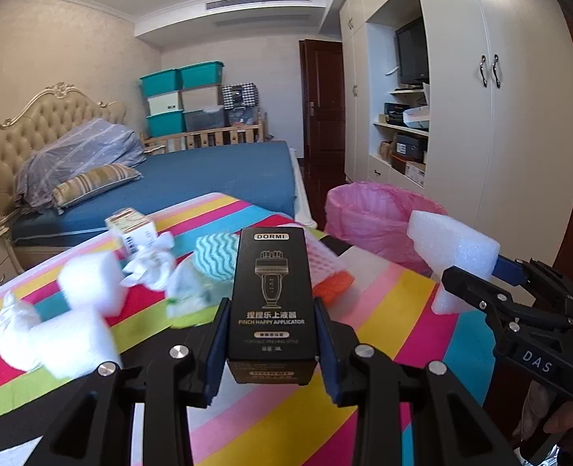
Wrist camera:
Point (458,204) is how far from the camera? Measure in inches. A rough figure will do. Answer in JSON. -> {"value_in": 35}
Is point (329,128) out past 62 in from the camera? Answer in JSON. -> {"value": true}
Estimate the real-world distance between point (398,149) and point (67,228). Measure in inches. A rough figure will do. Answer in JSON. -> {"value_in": 80}
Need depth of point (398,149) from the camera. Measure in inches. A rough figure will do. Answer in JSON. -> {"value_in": 58}
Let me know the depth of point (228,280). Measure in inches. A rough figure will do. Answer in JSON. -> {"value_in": 7}
